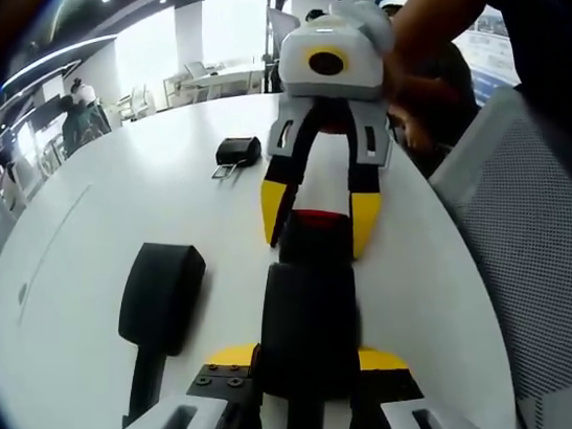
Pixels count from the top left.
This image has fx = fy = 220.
From this vantage point, how far off is the surface at 190,220? Answer in a sentence.
Answer:
The surface at 190,220 has a depth from the camera of 20 centimetres.
What's the range from the camera to the surface at 328,174? Answer in a sentence.
Answer:
The camera is separated from the surface at 328,174 by 25 centimetres.
i need the depth for the surface at 238,295
Answer in a sentence.
Answer:
Judging by eye, the surface at 238,295 is 14 centimetres from the camera.
Determine whether the surface at 375,354 or the surface at 231,233 is closer to the camera. Answer in a sentence.
Answer:
Measured from the camera, the closer of the surface at 375,354 and the surface at 231,233 is the surface at 375,354.
